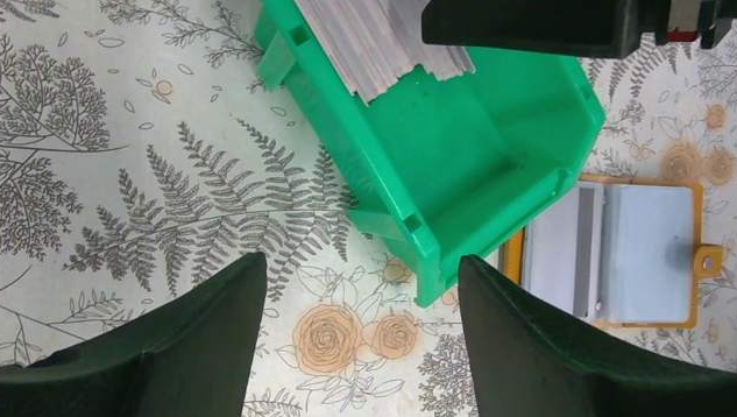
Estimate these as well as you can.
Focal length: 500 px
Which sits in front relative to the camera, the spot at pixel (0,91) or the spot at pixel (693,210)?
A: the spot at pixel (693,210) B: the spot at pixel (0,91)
B
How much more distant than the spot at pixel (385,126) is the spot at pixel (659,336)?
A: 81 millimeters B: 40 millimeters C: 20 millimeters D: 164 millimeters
A
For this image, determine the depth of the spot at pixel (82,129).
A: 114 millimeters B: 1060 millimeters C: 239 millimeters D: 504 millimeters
C
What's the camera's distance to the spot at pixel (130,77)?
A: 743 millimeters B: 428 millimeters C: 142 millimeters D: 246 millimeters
D
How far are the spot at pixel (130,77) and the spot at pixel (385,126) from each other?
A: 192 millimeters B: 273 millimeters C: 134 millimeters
C
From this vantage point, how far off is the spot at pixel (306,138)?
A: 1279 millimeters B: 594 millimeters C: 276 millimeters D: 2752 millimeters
C
